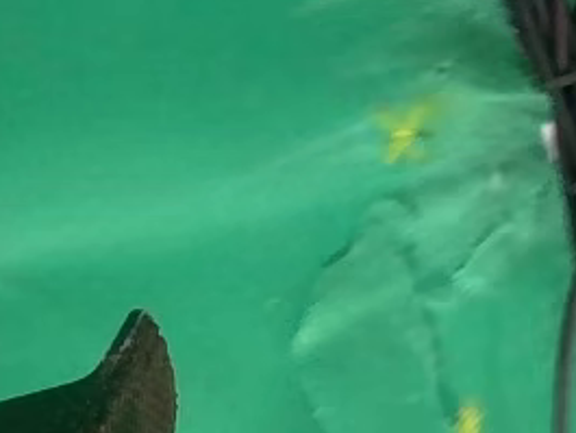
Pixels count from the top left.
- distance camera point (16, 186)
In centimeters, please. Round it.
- Approximately 24 cm
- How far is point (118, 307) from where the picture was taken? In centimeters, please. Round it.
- Approximately 24 cm
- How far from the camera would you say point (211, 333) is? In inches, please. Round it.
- Approximately 9 in
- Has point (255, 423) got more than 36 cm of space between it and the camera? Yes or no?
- No
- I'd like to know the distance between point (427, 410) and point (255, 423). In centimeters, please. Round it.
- Approximately 4 cm
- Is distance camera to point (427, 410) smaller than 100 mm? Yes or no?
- No
